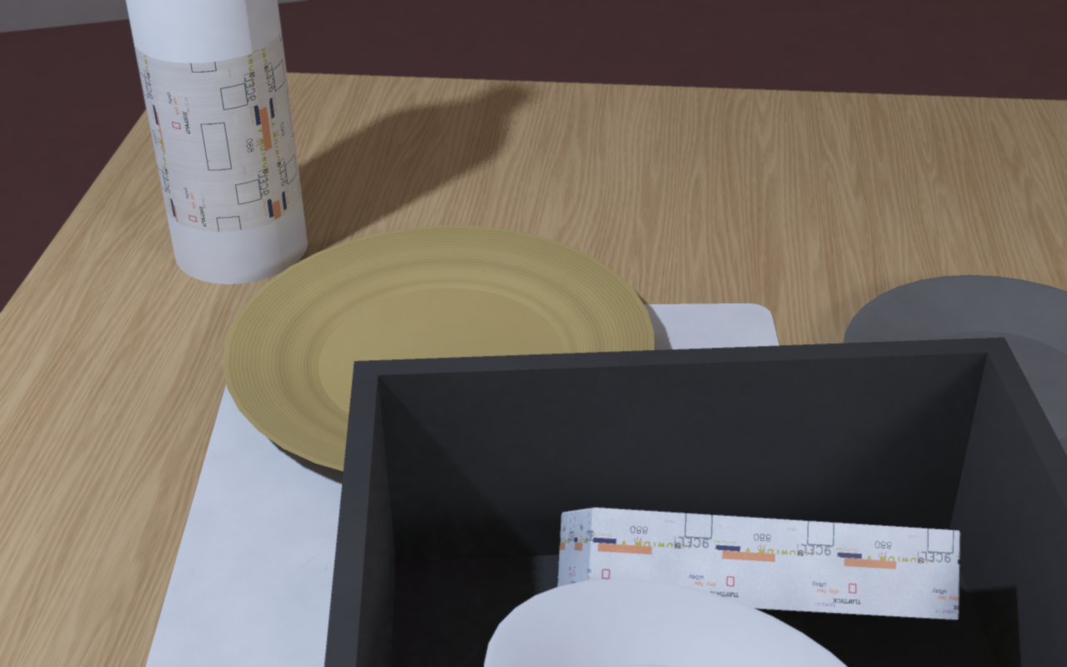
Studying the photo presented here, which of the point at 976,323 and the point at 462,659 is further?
the point at 976,323

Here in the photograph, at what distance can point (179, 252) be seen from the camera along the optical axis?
0.928m

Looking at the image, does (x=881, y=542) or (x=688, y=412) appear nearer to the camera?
(x=881, y=542)

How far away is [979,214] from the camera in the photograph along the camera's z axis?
98.1 cm

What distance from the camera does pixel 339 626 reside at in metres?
0.522

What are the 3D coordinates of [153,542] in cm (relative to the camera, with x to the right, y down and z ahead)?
(-19.4, 10.7, 73.1)

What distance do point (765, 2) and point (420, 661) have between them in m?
3.048

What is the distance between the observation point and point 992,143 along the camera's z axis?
1062 millimetres

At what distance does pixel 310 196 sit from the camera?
1.013 meters

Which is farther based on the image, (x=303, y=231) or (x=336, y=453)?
(x=303, y=231)

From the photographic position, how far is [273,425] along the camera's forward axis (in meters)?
0.779

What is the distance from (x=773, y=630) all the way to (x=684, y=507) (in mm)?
138

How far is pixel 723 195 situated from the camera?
3.301ft

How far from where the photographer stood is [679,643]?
0.562 m

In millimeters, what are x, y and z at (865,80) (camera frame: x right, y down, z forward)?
(727, -554, 3130)

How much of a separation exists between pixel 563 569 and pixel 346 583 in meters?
0.141

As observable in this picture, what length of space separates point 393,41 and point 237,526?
8.896 ft
